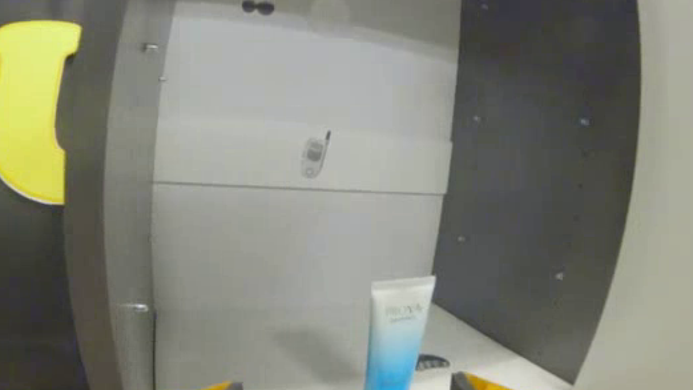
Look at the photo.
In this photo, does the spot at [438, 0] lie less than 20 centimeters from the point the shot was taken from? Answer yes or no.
no
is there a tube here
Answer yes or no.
yes
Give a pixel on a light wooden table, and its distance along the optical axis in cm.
I'd need a view that shows the light wooden table, and this one doesn't.
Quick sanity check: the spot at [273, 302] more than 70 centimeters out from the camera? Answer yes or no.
no
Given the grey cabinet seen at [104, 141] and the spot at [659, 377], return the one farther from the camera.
the spot at [659, 377]
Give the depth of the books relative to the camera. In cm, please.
This photo doesn't show any books.
